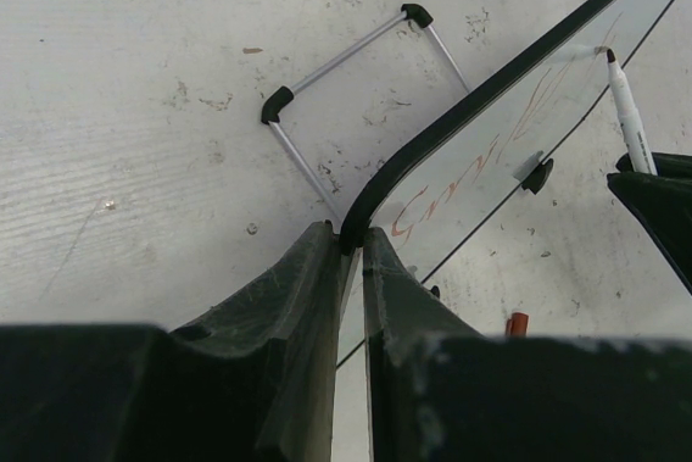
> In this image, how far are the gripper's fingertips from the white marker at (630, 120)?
18.9 cm
